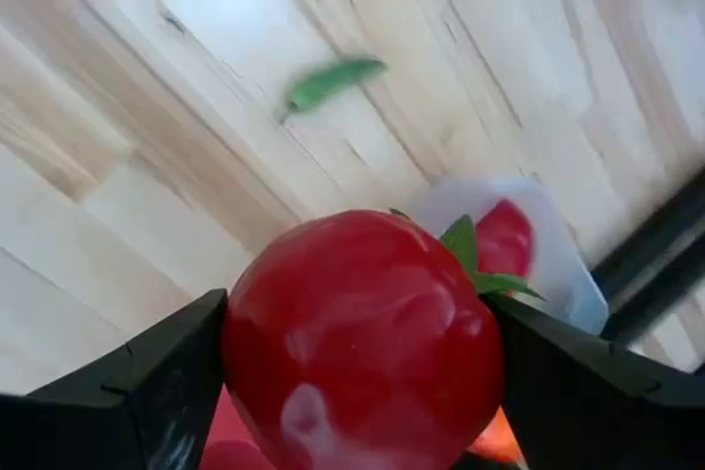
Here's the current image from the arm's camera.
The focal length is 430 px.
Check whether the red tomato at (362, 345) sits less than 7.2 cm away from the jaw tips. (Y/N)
Y

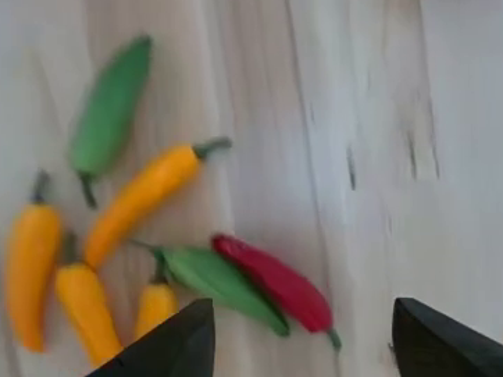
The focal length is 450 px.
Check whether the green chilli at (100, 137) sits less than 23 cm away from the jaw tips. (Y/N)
Y

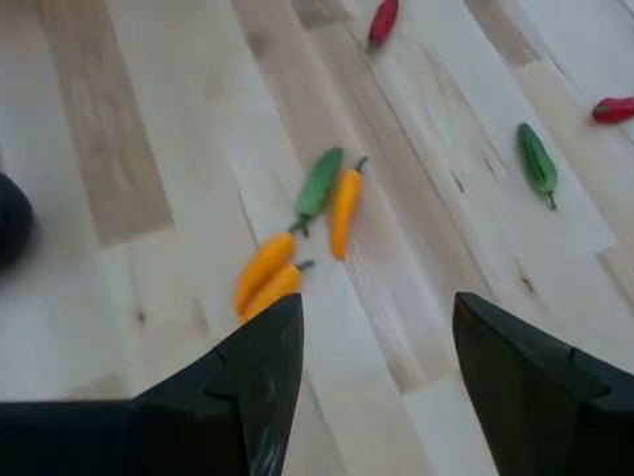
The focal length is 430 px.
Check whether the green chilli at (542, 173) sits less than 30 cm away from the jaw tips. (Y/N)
Y

